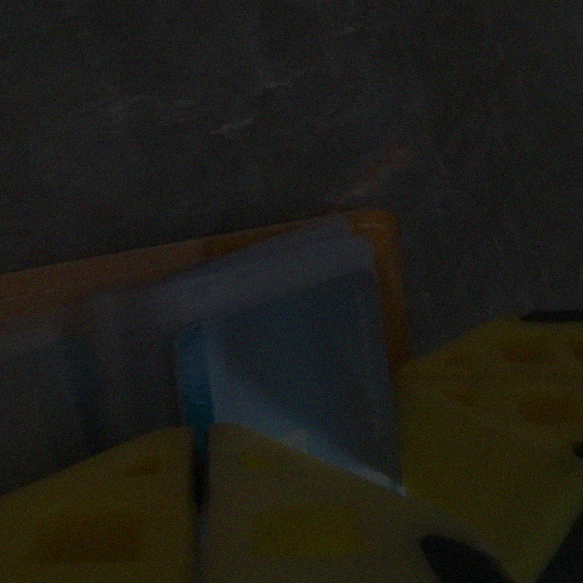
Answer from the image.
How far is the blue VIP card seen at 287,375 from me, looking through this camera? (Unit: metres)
0.11m.
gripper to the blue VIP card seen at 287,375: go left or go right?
Right.
